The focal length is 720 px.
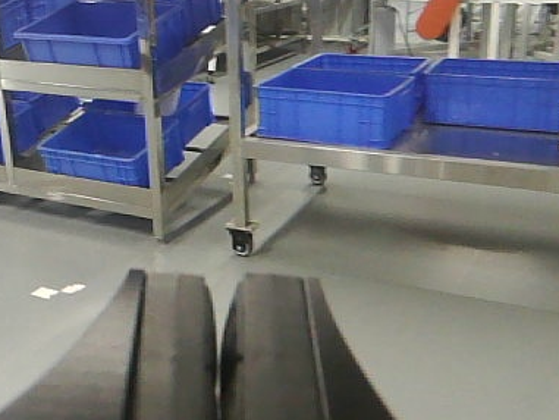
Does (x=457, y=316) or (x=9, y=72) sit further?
(x=9, y=72)

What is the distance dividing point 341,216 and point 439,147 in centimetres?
55.2

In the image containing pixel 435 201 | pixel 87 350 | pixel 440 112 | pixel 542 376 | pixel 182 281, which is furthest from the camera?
pixel 435 201

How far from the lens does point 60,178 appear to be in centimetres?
236.1

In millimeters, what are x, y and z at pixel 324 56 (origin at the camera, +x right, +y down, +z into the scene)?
(158, -535, 2527)

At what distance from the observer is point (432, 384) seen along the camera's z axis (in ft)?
5.398

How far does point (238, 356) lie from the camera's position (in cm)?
9.1

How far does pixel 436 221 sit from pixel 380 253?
32.5 centimetres

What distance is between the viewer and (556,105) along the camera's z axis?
214.3 centimetres

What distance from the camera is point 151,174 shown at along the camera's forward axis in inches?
87.33

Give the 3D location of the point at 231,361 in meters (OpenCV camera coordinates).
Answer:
(-0.006, 0.019, 0.091)

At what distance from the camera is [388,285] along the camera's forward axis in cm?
205.6

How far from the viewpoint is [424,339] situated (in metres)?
1.810

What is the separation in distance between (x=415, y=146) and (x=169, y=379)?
6.594 feet

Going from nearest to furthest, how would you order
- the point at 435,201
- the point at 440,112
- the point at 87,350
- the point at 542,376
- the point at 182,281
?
the point at 87,350 < the point at 182,281 < the point at 542,376 < the point at 440,112 < the point at 435,201

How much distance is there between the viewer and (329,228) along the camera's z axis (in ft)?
7.902

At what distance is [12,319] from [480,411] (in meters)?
1.144

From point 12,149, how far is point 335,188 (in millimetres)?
1179

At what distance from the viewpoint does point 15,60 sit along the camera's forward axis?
2256mm

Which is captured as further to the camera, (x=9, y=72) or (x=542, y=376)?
(x=9, y=72)

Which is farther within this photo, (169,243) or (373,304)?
(169,243)

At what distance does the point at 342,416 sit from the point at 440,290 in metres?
2.013

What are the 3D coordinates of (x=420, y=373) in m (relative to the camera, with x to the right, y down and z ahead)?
(0.306, 0.359, 1.680)
